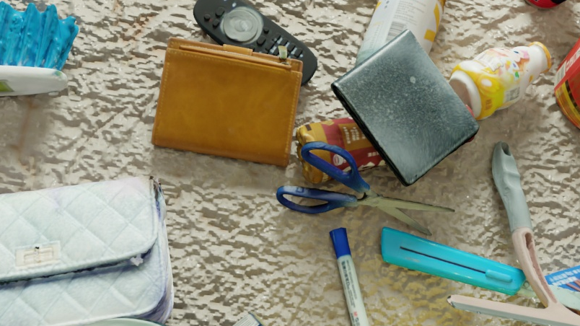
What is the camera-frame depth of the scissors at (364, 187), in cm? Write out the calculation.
Opposite edges: (306, 163), (430, 232)
Real span across the view: about 13.2 cm
Apparent span = sqrt((430 - 306)^2 + (232 - 163)^2) = 142 px
Focal length: about 660 px
Distance from the camera = focal length * real span / apparent span = 660 * 13.2 / 142 = 61.4 cm
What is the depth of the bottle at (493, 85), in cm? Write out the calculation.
Opposite edges: (459, 97), (549, 52)
Real span across the view: about 10.5 cm
Apparent span = sqrt((549 - 459)^2 + (97 - 52)^2) = 101 px
Distance from the camera = focal length * real span / apparent span = 660 * 10.5 / 101 = 68.6 cm
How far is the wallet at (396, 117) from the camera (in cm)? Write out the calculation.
Opposite edges: (369, 57), (444, 158)
Real span across the view: about 11.8 cm
Apparent span = sqrt((444 - 369)^2 + (158 - 57)^2) = 126 px
Distance from the camera = focal length * real span / apparent span = 660 * 11.8 / 126 = 61.8 cm
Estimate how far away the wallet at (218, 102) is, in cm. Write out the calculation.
Opposite edges: (159, 89), (296, 111)
Real span across the view: about 13.3 cm
Apparent span = sqrt((296 - 159)^2 + (111 - 89)^2) = 139 px
Distance from the camera = focal length * real span / apparent span = 660 * 13.3 / 139 = 63.2 cm
